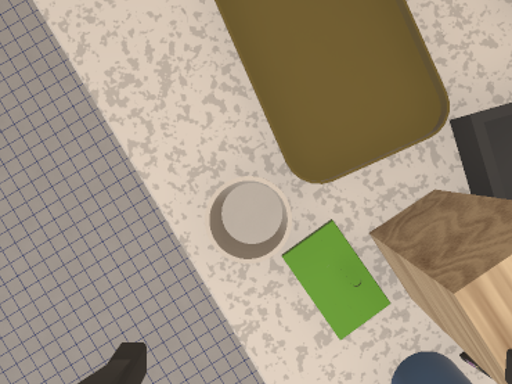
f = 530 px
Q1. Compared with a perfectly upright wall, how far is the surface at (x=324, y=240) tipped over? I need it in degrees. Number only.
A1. 90

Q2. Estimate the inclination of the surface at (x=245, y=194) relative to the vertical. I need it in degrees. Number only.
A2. 89

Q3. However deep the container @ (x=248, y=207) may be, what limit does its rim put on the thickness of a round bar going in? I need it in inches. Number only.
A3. 1.8

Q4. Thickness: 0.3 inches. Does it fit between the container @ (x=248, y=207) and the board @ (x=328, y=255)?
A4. yes

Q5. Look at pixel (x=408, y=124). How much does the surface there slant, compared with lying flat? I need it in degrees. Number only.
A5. 0

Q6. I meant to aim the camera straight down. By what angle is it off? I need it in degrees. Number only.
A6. 4

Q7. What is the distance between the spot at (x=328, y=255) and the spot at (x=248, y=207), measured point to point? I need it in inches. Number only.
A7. 2.5

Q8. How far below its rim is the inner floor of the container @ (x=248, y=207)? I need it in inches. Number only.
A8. 1.8

